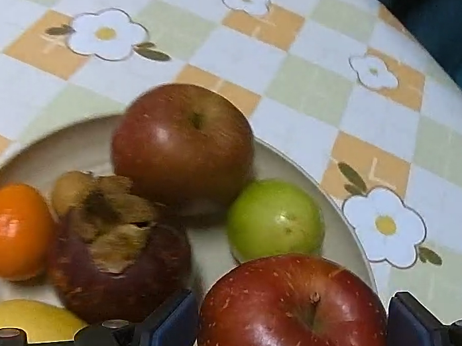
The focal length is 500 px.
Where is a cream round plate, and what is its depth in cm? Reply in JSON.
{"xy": [77, 146], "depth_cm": 22.1}
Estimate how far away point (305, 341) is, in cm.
13.2
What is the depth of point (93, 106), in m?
0.264
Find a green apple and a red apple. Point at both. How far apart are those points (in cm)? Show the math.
Green apple: pixel (273, 218), depth ≈ 20.8 cm
Red apple: pixel (181, 140), depth ≈ 19.8 cm
Gap in the image plane ≈ 4.9 cm
Depth gap = 20.8 − 19.8 = 1.0 cm
Total distance = √(gap in the image plane² + depth gap²) = √(4.9² + 1.0²) = 5.0 cm
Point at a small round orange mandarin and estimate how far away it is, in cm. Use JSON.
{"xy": [15, 236], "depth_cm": 17.1}
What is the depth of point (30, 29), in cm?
28.1
